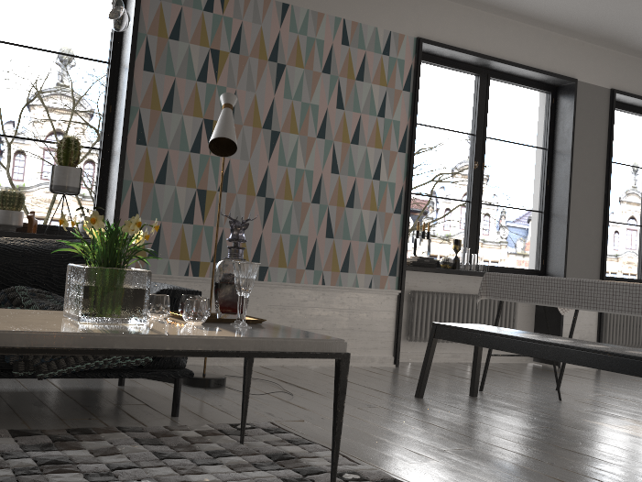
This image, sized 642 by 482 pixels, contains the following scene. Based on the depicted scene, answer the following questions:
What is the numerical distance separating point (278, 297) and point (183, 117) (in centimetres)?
144

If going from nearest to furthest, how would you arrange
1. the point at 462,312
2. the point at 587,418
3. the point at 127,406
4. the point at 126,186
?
the point at 127,406 → the point at 587,418 → the point at 126,186 → the point at 462,312

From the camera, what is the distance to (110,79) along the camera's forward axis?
213 inches

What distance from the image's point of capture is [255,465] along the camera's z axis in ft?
9.64

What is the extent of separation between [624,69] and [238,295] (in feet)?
19.9

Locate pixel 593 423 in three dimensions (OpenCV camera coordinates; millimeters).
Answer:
(1490, 999, 4482)

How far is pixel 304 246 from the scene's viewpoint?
5.97 meters

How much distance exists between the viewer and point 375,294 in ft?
20.6

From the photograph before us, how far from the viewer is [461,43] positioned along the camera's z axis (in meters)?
6.69

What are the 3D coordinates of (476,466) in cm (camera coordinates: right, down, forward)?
(62, 89, 325)

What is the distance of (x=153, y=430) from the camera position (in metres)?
3.35

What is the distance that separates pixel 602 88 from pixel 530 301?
343 cm

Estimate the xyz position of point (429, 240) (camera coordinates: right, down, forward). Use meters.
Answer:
(0.89, -0.01, 6.67)

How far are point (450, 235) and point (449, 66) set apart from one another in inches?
1570

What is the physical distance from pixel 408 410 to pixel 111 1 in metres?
2.78

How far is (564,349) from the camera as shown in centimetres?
399

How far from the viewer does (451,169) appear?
152 ft

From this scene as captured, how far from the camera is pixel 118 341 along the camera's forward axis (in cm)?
229

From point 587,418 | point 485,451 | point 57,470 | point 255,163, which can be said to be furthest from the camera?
point 255,163

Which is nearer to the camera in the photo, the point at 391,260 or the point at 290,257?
the point at 290,257

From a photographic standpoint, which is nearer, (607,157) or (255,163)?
(255,163)

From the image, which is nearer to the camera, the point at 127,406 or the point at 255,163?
the point at 127,406

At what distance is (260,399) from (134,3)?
8.93ft
